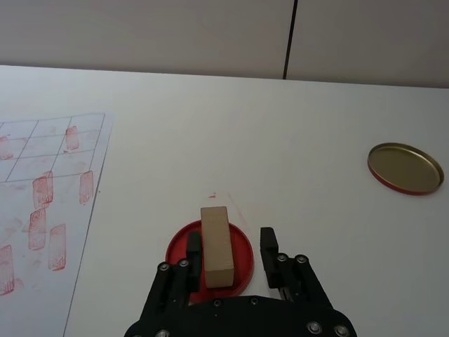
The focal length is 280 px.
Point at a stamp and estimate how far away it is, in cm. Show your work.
Pixel: (217, 246)
Edges: (215, 207), (220, 287)
Size in pixels = √((220 - 215)² + (287 - 207)²) = 80 px
True size ≈ 5.3 cm
Distance from the camera = focal length × true size / size in pixels = 280 × 5.3 / 80 = 18.6 cm
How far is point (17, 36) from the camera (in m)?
0.376
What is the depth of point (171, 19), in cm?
33.8
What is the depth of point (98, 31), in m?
0.359
